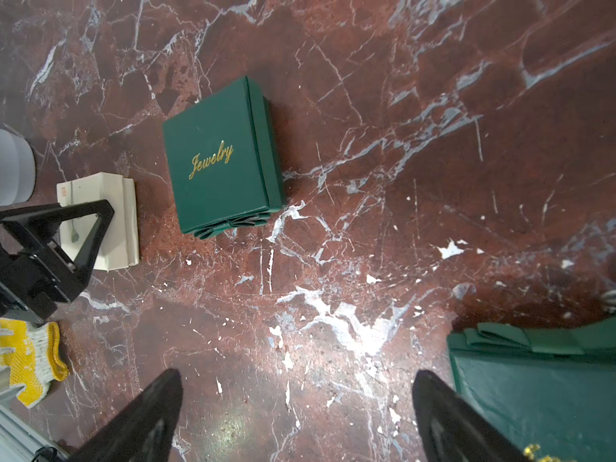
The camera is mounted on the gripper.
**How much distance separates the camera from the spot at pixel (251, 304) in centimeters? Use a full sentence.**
Along the camera's viewing axis, the spot at pixel (251, 304) is 22.2 cm out.

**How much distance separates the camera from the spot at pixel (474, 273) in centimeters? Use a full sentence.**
Along the camera's viewing axis, the spot at pixel (474, 273) is 15.8 cm out.

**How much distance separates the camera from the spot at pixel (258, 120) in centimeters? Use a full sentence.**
Along the camera's viewing axis, the spot at pixel (258, 120) is 17.8 cm out.

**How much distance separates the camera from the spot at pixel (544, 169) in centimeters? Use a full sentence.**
Along the camera's viewing axis, the spot at pixel (544, 169) is 14.3 cm out.

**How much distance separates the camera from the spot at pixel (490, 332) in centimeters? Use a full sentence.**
Along the camera's viewing axis, the spot at pixel (490, 332) is 13.3 cm out.

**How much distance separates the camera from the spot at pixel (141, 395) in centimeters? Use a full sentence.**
Along the camera's viewing axis, the spot at pixel (141, 395) is 7.7 cm out.

